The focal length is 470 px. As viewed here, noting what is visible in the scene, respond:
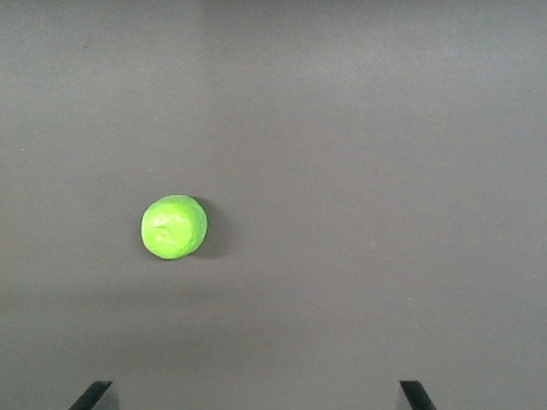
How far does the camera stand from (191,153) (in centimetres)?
58.7

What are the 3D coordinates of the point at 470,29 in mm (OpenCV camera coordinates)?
(227, -202, 550)

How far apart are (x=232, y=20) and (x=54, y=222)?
0.34 m

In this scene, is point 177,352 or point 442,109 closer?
point 442,109

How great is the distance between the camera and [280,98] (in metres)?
0.57

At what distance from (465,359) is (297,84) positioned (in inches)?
16.29

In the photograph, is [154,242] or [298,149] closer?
[154,242]

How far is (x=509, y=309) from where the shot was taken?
0.59 m

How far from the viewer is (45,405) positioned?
0.65m

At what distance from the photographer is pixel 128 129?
587 mm

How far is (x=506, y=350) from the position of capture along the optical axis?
1.973 ft

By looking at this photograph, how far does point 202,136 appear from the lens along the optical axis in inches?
22.96

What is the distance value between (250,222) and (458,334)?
12.07 inches

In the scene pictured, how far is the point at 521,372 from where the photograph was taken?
1.983ft

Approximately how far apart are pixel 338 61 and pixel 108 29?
276mm

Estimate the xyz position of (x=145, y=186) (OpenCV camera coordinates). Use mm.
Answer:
(-159, -23, 596)

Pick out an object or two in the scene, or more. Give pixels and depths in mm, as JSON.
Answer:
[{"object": "apple", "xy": [173, 226], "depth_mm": 535}]

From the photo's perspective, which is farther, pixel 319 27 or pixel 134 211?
pixel 134 211
